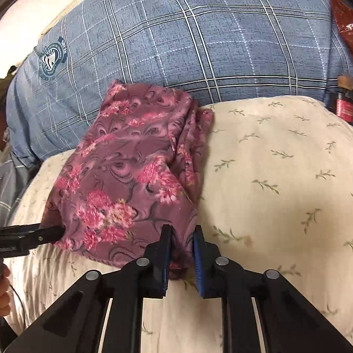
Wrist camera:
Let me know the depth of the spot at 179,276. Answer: 4.6 in
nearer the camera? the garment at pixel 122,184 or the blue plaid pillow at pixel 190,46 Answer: the garment
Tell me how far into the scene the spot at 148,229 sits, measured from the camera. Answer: 5.2 in
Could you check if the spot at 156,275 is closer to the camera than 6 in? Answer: yes
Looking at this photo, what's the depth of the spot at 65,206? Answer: 7.3 in
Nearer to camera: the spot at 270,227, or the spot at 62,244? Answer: the spot at 270,227
